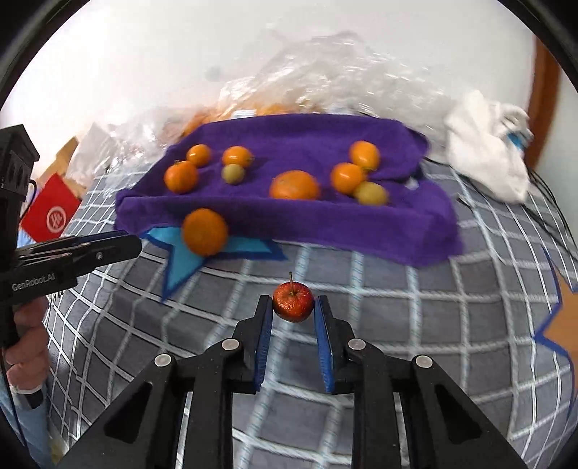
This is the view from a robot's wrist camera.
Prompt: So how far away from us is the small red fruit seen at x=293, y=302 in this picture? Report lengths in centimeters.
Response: Roughly 11.5 cm from the viewpoint.

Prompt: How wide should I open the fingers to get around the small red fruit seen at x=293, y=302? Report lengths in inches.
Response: Around 0.9 in across.

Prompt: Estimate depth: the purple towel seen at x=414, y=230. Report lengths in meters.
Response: Looks like 0.142 m.

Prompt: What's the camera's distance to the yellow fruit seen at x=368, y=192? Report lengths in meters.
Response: Approximately 0.176 m.

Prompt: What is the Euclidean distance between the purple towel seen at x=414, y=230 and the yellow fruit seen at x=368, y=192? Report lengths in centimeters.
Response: Around 5.3 cm.

